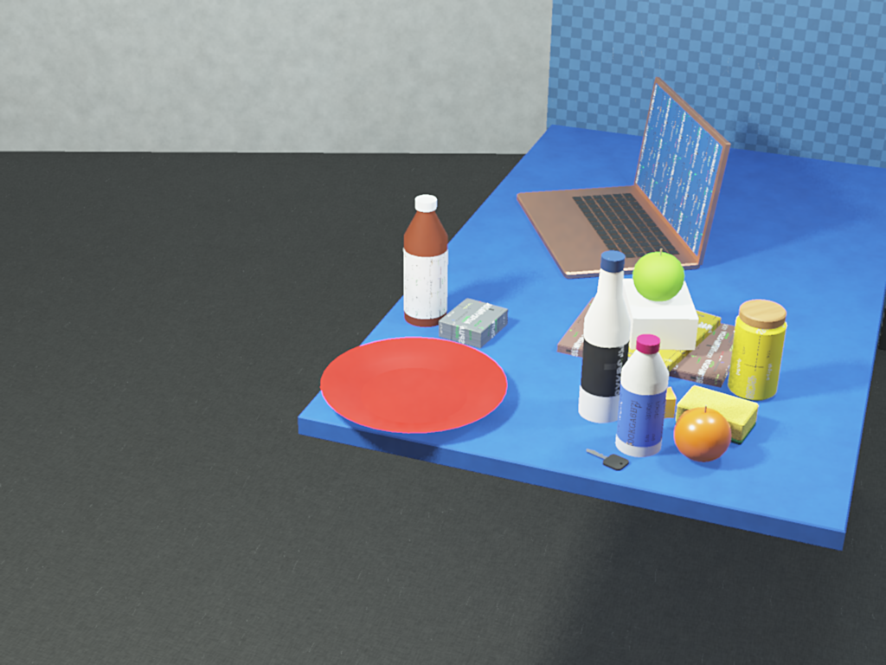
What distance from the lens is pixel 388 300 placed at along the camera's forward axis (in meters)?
3.73

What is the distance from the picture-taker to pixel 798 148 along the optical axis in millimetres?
2639

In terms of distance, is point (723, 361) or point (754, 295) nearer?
point (723, 361)

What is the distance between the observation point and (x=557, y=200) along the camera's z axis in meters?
2.41

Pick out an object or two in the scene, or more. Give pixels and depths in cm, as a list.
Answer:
- key (611,460): 169.5 cm
- bottle (605,344): 172.1 cm

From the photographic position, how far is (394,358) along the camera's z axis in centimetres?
190.4

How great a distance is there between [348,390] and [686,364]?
48.0 centimetres

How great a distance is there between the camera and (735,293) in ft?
6.95

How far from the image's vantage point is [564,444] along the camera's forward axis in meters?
1.73

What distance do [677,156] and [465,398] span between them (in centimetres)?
70.5

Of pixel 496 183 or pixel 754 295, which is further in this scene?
pixel 496 183

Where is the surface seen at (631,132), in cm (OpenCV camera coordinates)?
(38.6, -41.0, 274.3)

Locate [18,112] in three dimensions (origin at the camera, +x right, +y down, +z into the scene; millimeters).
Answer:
(-1469, -762, 4635)

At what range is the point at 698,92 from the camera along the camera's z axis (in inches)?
104.60

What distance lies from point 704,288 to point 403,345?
0.53m

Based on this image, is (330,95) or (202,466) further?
(330,95)

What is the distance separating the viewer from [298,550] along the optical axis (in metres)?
2.74

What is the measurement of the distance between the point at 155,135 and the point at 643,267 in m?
3.13
